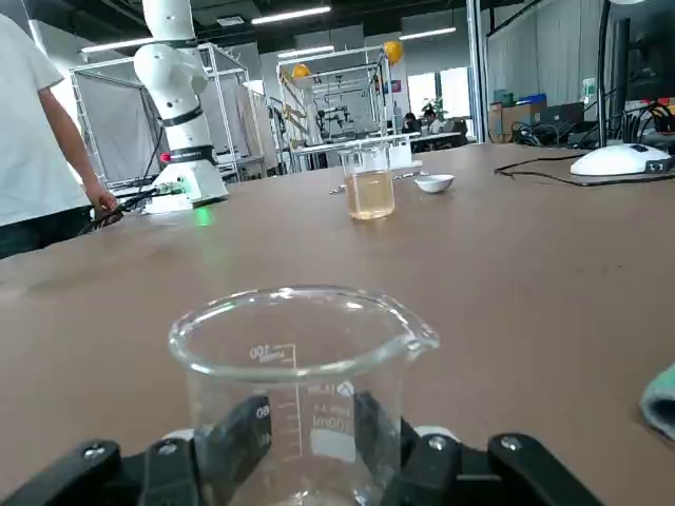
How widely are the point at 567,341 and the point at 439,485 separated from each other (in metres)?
0.159

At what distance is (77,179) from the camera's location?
1.283 meters

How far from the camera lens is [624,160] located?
62.2 cm

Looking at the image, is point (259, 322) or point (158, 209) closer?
point (259, 322)

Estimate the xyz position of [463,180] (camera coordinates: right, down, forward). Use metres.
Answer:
(0.245, -0.146, 0.802)

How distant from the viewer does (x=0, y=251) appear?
1.089 m

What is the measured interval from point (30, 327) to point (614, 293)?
1.515ft

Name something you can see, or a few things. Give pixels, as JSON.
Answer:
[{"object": "small clear glass beaker", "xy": [296, 381]}]

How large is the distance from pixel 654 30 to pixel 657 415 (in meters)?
1.416

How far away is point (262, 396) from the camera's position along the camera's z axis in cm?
9.8

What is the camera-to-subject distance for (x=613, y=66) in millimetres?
1229

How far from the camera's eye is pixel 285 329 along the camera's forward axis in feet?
0.460

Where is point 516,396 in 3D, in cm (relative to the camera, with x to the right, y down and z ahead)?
(7.8, 6.3, 17.9)

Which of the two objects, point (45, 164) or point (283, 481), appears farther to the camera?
point (45, 164)

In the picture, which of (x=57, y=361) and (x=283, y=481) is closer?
(x=283, y=481)

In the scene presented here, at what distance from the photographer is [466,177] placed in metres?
0.841

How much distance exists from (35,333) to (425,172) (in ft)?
2.873

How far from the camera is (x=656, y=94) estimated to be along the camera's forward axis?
3.880 feet
